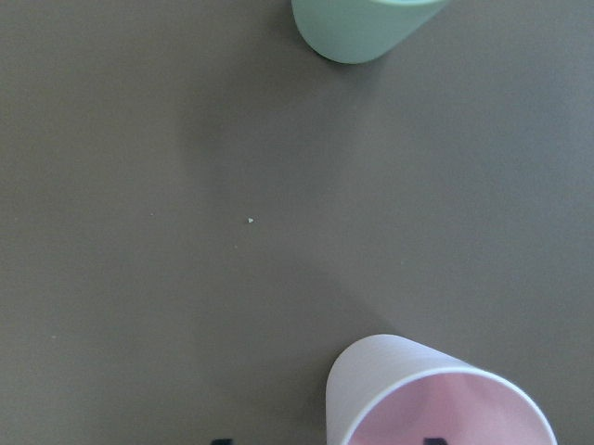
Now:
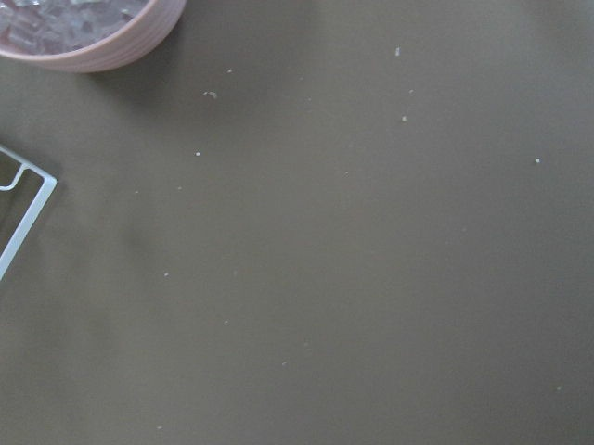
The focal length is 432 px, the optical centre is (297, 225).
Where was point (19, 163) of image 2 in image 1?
out of view
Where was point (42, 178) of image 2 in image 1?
out of view
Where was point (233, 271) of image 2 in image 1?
out of view
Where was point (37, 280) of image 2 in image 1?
out of view
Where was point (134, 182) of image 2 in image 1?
out of view
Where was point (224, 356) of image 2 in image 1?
out of view
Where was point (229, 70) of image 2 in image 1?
out of view
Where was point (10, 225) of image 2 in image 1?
out of view
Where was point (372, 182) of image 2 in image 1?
out of view
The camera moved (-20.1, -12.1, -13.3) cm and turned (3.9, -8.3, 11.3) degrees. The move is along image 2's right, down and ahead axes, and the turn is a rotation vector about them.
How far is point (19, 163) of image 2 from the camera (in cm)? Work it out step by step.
Same point in image 1: out of view, so can't triangulate
Depth ~ 38.7 cm
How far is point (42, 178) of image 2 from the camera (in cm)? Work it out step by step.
Same point in image 1: out of view, so can't triangulate
Depth ~ 38.5 cm
